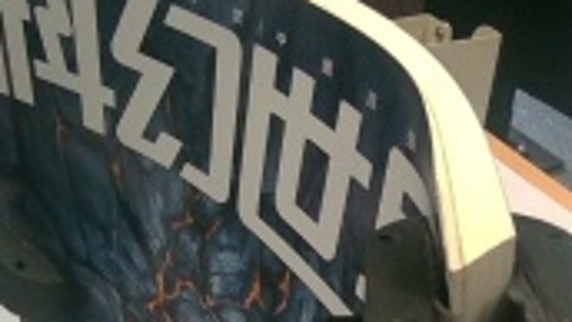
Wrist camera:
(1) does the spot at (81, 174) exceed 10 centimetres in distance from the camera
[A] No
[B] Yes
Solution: [B] Yes
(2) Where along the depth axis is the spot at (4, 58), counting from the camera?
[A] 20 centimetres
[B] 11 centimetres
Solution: [A] 20 centimetres
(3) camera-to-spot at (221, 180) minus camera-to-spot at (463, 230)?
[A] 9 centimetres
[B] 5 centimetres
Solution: [A] 9 centimetres
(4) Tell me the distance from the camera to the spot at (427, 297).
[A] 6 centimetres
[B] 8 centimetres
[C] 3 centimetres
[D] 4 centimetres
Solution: [B] 8 centimetres
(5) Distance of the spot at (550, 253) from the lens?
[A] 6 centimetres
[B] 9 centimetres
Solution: [B] 9 centimetres
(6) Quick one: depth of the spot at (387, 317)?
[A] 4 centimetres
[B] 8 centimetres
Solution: [B] 8 centimetres
